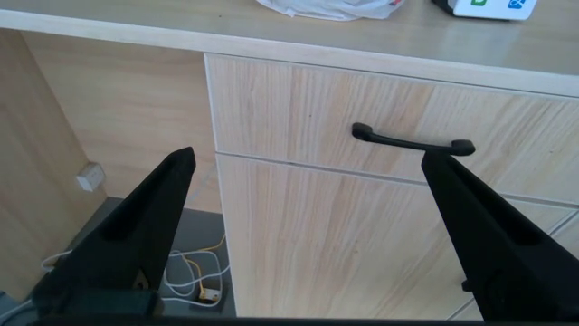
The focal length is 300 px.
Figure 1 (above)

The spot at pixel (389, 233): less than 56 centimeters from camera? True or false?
True.
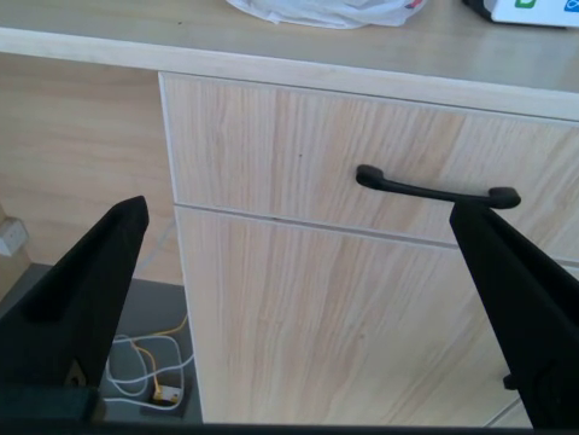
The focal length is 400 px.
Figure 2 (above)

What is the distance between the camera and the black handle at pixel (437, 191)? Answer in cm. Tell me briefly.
Around 31.6 centimeters.
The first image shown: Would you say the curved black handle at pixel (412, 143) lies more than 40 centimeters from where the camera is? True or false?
False.
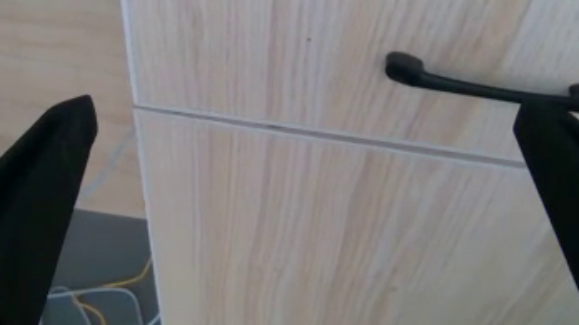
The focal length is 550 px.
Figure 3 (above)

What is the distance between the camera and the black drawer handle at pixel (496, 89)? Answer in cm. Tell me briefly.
31.4 centimeters from the camera.
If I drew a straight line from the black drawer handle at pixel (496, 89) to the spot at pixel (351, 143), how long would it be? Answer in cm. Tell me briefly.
10.2 centimeters or so.
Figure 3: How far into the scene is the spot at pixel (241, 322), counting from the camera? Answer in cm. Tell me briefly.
Around 58.3 centimeters.
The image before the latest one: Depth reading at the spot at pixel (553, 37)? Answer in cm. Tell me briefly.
The depth is 35.9 centimeters.
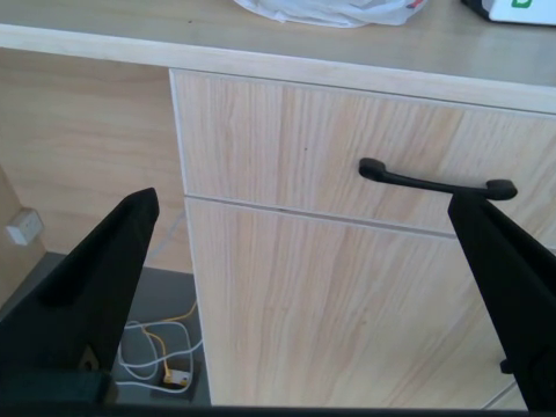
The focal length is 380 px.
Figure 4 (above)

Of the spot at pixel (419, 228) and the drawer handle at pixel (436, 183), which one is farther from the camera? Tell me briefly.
The spot at pixel (419, 228) is the more distant one.
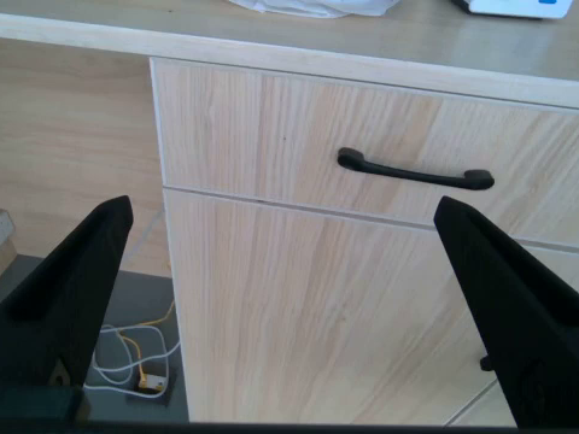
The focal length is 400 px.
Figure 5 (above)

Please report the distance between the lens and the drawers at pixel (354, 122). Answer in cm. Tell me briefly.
Roughly 32.6 centimeters from the viewpoint.
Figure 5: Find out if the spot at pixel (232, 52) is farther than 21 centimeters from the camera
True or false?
True.
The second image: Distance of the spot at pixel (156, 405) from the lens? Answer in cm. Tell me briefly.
About 105.8 centimeters.
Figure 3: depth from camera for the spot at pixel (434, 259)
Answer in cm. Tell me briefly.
Close to 45.9 centimeters.
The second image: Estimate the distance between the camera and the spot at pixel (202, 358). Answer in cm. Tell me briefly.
About 58.6 centimeters.
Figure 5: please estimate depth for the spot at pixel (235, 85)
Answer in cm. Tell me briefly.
I'd say 31.3 centimeters.
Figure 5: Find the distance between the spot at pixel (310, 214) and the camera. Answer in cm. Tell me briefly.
Maybe 39.8 centimeters.
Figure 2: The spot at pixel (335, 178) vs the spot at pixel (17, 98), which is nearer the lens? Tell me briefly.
The spot at pixel (335, 178) sits closer.
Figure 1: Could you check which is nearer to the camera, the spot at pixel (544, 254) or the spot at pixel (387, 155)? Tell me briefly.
The spot at pixel (544, 254) is closer.
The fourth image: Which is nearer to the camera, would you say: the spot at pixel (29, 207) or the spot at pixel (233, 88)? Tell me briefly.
The spot at pixel (233, 88) is the nearer one.
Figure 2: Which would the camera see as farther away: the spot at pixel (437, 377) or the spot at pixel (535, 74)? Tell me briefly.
The spot at pixel (437, 377), I'd say.
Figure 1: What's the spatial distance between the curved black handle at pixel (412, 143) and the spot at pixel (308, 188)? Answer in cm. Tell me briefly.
About 14.8 centimeters apart.
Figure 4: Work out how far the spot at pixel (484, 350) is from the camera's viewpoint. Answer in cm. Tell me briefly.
Maybe 48.8 centimeters.
